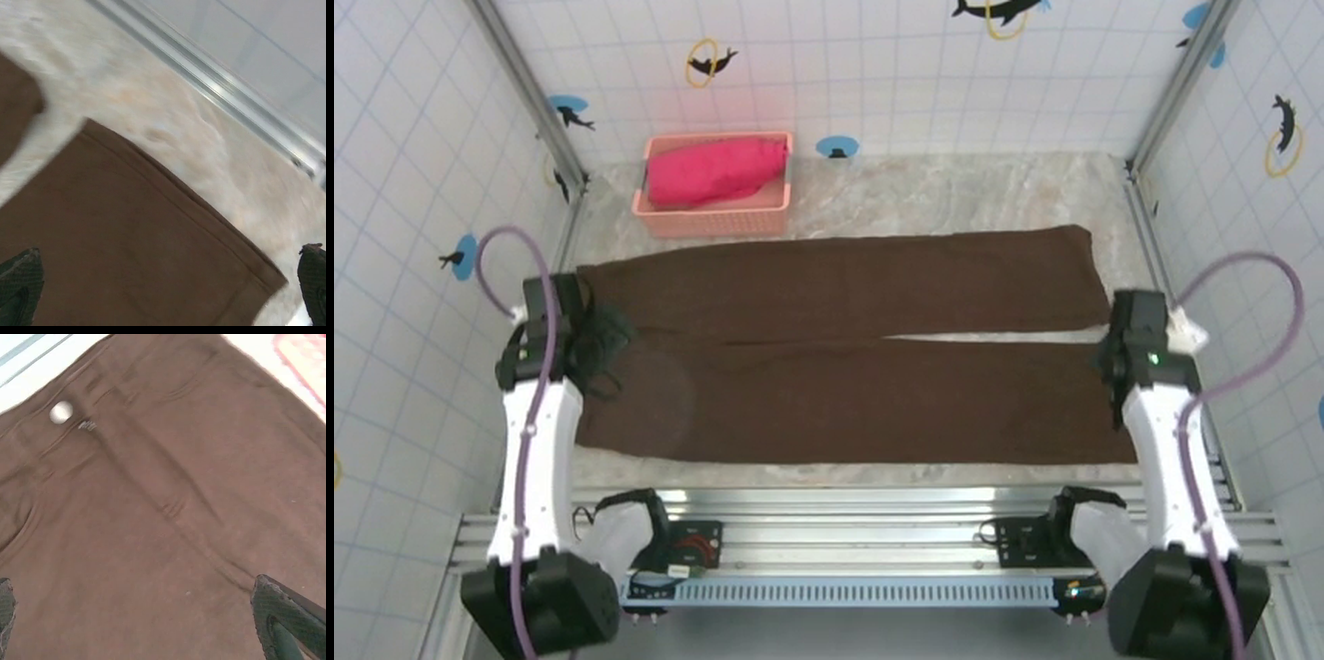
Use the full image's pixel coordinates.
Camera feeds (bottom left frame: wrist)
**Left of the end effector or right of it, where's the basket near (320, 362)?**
Right

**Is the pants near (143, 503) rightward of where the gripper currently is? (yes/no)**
Yes

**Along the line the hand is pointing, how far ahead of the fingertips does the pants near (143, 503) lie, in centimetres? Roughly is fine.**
17 cm

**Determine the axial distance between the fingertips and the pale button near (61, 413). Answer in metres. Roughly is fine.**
0.20 m

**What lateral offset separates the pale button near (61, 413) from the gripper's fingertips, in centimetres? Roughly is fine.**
7 cm left

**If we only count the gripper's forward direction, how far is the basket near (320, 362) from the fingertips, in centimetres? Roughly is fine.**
32 cm

